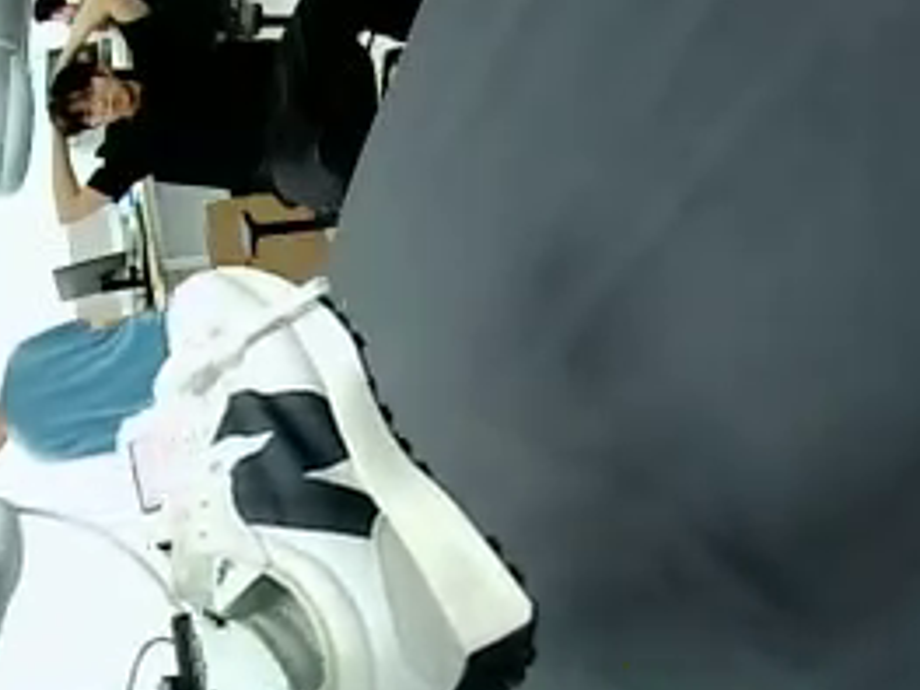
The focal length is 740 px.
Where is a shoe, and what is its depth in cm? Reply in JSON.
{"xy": [309, 534], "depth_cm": 30.7}
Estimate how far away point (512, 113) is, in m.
0.55
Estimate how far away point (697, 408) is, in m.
0.45
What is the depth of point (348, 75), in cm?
152.5
